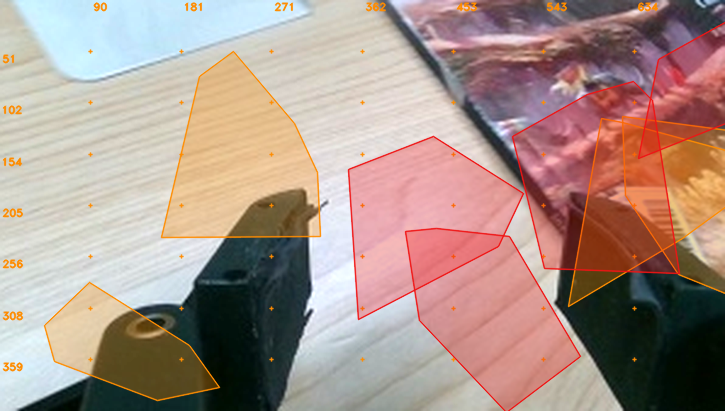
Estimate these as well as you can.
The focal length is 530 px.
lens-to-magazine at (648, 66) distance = 20.3 cm
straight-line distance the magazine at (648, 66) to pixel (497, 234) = 10.9 cm
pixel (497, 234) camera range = 15.3 cm
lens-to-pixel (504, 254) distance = 15.0 cm
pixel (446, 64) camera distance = 18.5 cm
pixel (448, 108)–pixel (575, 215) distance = 9.6 cm
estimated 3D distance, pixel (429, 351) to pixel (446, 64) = 10.3 cm
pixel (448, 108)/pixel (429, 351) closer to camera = Pixel (429, 351)
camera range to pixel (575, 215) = 9.1 cm
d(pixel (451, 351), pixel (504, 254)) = 3.5 cm
